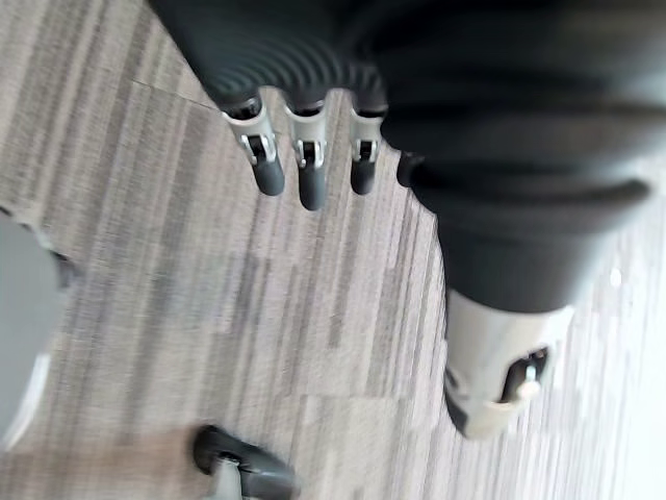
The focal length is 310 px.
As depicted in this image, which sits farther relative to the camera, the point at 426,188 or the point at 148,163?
the point at 148,163

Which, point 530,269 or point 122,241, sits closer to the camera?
point 530,269

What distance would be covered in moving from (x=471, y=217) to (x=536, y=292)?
0.070ft

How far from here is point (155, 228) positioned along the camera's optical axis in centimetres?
54.4

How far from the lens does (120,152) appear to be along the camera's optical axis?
524 millimetres

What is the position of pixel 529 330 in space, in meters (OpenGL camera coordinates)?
(0.043, -0.017, -0.071)

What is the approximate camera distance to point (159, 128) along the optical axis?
21.57 inches

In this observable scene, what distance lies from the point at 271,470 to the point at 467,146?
664mm

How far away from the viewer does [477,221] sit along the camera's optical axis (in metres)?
0.066

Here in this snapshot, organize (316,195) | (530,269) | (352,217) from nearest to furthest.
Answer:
(530,269)
(316,195)
(352,217)

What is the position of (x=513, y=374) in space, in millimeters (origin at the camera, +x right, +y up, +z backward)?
(42, -29, -77)

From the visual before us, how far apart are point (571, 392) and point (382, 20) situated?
1287 millimetres

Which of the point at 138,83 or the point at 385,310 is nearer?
the point at 138,83

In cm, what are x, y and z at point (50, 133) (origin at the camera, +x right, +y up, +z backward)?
(-44.3, 18.8, -48.1)

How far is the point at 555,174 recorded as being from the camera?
0.058 meters

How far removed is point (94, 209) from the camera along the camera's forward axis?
50.6 cm

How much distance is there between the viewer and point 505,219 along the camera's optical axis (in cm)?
6.3

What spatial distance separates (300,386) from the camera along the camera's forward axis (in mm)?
618

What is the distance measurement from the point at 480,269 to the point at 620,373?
4.992ft

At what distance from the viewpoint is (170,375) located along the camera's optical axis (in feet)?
1.788

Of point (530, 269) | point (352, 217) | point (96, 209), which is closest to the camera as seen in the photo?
point (530, 269)

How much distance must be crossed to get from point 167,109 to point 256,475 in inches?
25.67

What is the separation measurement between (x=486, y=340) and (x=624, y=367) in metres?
1.534
